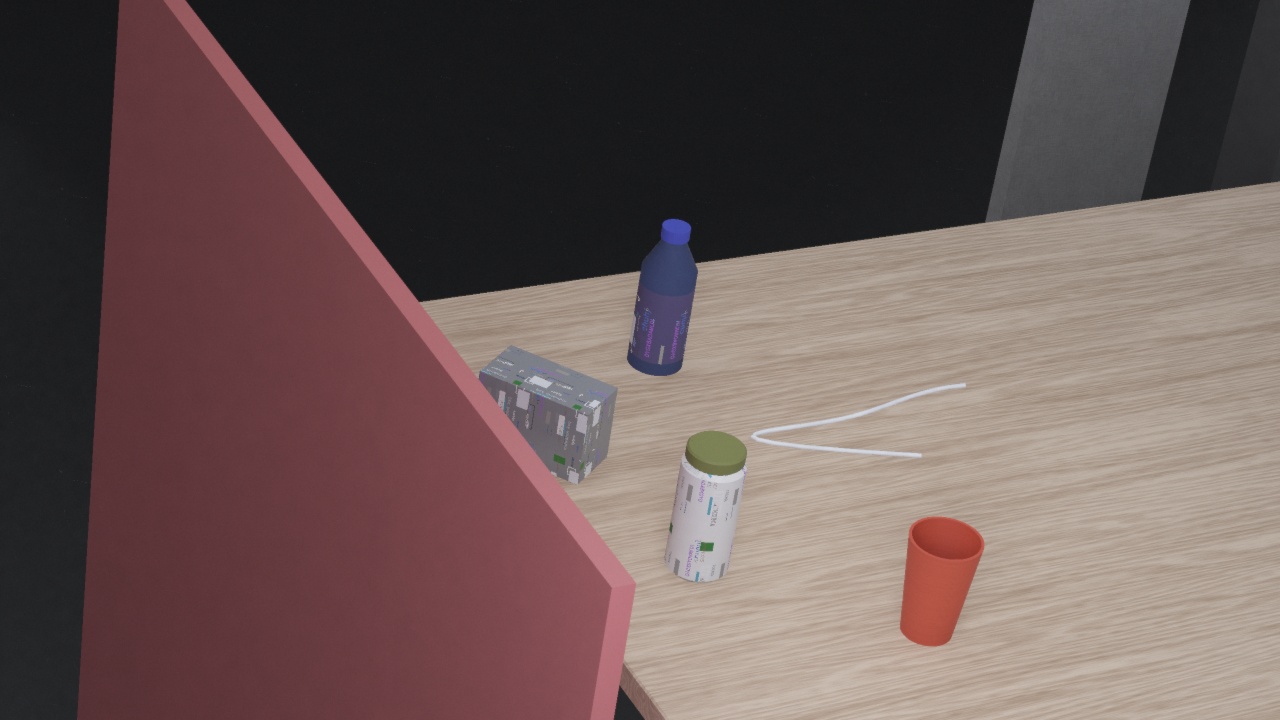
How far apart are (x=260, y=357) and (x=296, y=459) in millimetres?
108

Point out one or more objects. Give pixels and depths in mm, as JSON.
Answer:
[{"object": "jar", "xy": [706, 506], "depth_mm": 3127}, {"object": "cup", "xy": [937, 577], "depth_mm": 3093}]

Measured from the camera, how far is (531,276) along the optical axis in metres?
5.31

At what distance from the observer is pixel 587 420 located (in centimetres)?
325.4

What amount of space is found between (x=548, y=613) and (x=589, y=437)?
788 mm

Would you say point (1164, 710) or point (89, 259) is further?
point (89, 259)

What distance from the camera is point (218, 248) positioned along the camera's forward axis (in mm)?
3039

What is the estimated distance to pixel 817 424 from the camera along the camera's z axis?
3445 mm

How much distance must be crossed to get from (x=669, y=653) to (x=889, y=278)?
0.79 meters

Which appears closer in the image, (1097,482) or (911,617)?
(911,617)

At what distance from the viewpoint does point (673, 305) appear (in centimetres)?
344.2

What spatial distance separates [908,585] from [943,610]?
1.59 inches

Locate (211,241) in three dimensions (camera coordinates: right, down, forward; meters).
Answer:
(-0.396, -0.109, 3.054)

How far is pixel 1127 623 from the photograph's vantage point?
322.3 cm

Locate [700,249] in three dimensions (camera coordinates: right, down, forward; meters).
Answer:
(0.100, -0.182, 5.457)

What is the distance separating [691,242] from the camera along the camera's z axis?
547.2cm

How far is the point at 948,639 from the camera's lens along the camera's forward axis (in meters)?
3.15
